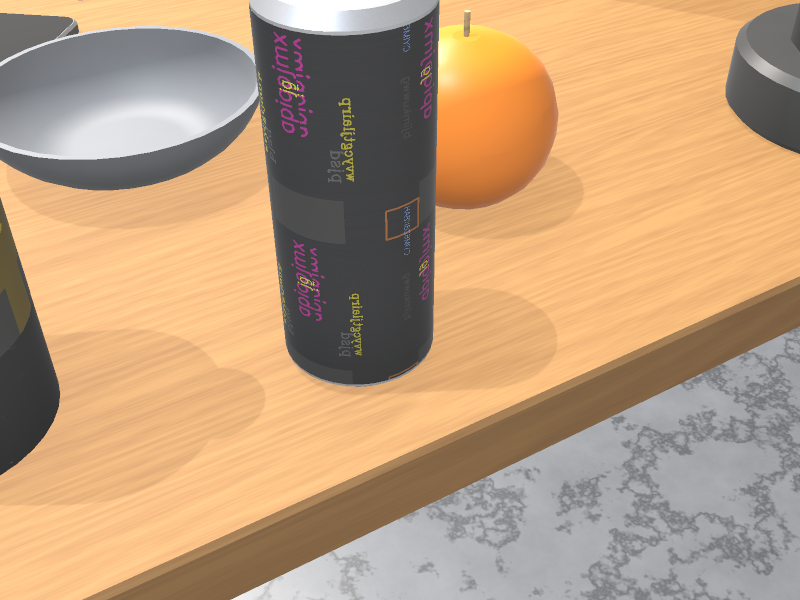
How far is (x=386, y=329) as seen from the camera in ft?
1.02

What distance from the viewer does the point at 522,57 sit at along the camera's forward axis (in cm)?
38.0

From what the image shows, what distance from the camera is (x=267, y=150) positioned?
0.29 m

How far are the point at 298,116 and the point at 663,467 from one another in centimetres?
102.6

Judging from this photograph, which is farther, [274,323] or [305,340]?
[274,323]

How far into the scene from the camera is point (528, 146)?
379 mm

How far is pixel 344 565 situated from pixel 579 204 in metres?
0.76

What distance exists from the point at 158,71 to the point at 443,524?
76.3 cm

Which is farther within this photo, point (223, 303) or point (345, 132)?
point (223, 303)

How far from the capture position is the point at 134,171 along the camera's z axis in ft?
1.29

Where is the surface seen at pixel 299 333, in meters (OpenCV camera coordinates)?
(-0.034, 0.011, 0.321)

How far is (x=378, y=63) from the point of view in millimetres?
254

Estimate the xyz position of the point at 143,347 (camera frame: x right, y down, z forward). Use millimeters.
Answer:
(-93, 17, 348)

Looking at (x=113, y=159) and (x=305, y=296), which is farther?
(x=113, y=159)

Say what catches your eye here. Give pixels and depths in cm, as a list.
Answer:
- bowl [124,105]: 48.2 cm

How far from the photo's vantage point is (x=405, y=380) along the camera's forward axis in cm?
33.3

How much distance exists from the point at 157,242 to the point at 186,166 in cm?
3.6

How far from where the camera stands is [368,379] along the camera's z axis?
32.3 cm
